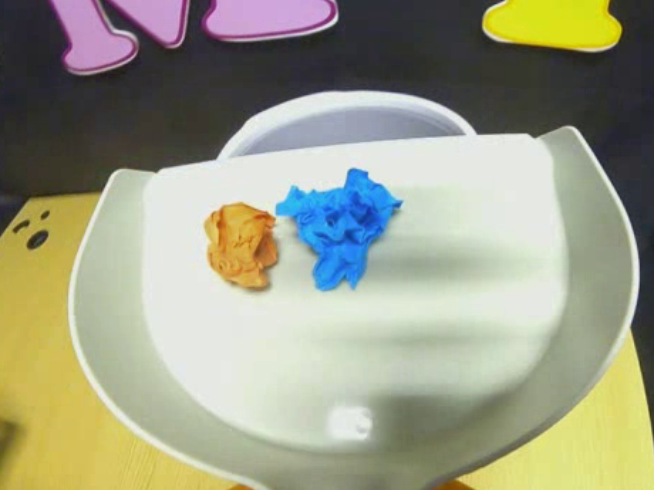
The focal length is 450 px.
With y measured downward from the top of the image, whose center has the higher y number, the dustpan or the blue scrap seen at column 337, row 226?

the dustpan

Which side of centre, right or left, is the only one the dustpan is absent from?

left

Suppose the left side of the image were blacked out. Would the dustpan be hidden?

no

